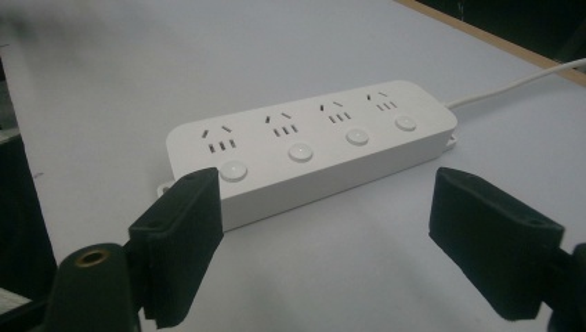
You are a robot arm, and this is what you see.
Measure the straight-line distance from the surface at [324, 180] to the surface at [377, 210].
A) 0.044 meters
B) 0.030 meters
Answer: A)
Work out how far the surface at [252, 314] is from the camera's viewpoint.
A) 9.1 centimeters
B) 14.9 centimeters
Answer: B)
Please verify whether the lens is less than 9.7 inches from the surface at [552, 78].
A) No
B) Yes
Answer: A)
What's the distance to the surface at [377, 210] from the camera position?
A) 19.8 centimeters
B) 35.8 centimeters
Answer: A)
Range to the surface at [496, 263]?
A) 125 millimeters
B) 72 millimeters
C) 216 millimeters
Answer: B)
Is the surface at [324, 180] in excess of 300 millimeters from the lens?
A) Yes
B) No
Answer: B)
